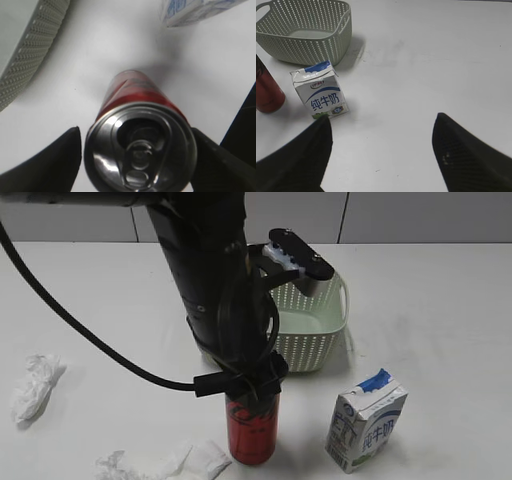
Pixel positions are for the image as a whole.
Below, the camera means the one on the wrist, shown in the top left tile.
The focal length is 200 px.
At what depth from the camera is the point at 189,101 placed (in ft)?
0.79

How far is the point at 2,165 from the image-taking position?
25.3 cm

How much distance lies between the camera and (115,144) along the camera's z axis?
9.5 centimetres

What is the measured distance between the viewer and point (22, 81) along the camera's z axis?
174 mm

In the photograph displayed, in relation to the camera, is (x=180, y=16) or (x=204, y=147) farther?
(x=180, y=16)

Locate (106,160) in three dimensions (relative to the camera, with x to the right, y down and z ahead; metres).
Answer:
(-0.010, 0.035, 0.097)

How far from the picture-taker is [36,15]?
0.431ft

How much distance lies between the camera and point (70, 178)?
10.3 cm

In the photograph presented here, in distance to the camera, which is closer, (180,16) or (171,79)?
(180,16)

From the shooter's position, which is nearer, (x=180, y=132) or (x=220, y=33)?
(x=180, y=132)

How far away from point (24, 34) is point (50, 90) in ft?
0.39

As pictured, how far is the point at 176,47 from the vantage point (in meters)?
0.23

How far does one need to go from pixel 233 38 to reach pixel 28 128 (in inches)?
10.54

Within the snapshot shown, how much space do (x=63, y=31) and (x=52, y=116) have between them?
0.10 m

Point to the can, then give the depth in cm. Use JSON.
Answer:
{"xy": [139, 144], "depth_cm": 8.7}

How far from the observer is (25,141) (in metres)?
0.25

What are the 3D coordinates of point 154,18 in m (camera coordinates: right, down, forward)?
(0.030, -0.080, 0.224)

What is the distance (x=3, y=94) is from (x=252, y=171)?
16.6cm
